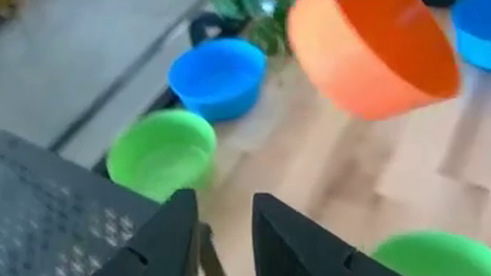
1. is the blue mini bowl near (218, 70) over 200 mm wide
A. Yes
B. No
B
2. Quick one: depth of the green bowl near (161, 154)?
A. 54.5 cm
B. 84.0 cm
A
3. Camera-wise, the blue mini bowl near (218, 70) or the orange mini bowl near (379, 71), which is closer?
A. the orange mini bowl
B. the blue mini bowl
A
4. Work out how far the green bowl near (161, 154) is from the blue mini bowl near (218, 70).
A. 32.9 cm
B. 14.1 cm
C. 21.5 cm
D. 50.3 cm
B
